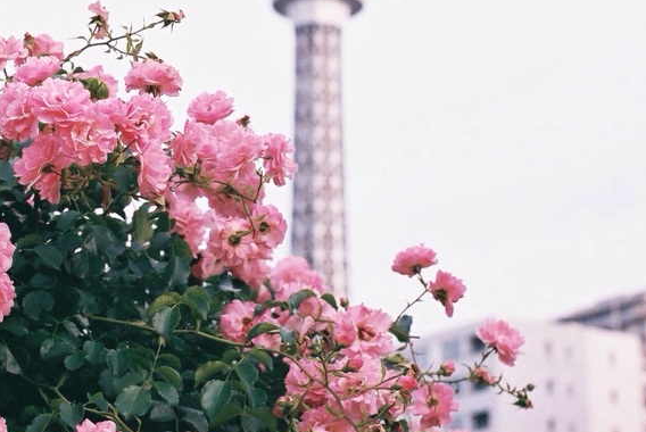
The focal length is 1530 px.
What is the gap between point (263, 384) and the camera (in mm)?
5417

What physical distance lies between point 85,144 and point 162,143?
370 mm

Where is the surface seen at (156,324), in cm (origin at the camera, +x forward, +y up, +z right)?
(506, -36, -55)

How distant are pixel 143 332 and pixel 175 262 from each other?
290 mm

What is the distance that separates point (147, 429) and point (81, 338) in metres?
0.39

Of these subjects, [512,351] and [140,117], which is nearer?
[140,117]

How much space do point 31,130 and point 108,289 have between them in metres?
0.70

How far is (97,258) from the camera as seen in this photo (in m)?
5.29

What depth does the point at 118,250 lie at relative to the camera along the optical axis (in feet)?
17.8

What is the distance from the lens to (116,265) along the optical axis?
555 centimetres

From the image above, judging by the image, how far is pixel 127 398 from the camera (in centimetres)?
485

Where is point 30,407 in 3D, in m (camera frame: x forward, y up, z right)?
(5.06, -0.64, -0.98)

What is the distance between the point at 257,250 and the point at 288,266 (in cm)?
86

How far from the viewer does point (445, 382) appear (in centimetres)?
642

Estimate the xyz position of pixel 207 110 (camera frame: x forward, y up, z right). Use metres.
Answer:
(5.51, 0.38, -0.42)

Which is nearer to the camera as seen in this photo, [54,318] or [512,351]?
[54,318]

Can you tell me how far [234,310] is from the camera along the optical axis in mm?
5598

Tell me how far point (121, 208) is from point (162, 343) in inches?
24.2

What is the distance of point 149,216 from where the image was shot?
18.2 ft

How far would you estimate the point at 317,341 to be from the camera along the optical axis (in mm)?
5512
